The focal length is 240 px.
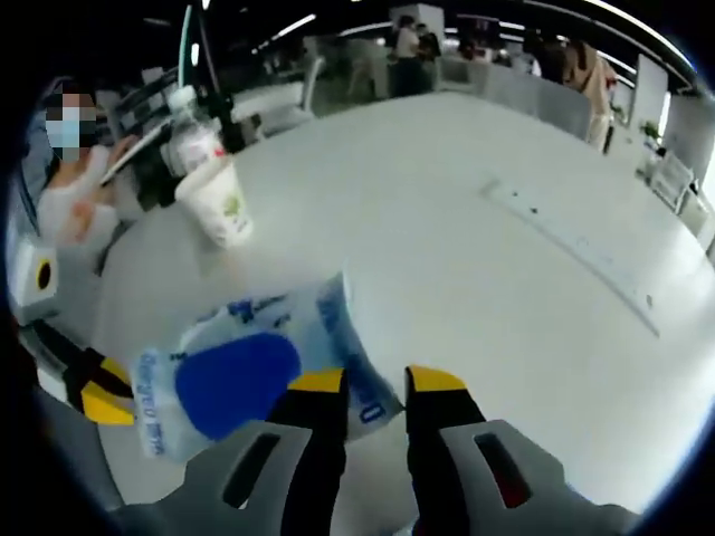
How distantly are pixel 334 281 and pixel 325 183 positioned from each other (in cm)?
16.1

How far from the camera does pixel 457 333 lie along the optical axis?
0.473ft

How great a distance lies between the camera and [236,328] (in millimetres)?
153

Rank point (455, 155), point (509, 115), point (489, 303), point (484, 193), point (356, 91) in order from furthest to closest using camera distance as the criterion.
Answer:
point (356, 91), point (509, 115), point (455, 155), point (484, 193), point (489, 303)

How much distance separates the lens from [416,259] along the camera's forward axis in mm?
187

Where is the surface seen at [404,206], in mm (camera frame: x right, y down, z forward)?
(38, -57, 234)

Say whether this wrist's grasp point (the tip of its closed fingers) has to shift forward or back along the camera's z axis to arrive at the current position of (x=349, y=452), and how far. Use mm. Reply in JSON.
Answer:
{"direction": "back", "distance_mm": 26}

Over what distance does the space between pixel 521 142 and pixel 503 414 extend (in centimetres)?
46.9

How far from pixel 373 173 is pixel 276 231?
5.48 inches

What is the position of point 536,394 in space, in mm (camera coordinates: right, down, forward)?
(109, 86, 106)

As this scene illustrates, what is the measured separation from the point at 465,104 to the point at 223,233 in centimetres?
71.3

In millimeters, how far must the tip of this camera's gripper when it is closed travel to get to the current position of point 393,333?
25

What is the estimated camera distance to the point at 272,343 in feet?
0.460

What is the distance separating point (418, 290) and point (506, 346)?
0.076 meters

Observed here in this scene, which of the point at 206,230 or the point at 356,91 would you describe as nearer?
the point at 206,230

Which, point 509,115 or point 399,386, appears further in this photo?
point 509,115

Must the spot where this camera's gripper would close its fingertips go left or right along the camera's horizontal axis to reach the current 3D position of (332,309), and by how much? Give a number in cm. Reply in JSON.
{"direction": "left", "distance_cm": 3.4}

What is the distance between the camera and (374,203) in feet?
0.788

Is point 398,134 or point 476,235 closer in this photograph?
point 476,235

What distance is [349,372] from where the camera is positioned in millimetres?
118

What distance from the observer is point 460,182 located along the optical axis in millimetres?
257

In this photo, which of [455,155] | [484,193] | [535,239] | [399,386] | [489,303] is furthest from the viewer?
[455,155]

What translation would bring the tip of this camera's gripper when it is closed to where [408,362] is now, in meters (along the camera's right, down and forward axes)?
(0.014, 0.006, 0.008)

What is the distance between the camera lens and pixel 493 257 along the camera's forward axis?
18.1 cm

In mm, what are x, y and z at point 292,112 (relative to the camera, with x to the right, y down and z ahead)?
(-542, -1081, 1396)

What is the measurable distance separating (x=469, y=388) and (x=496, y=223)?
158 millimetres

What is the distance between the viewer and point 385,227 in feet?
0.707
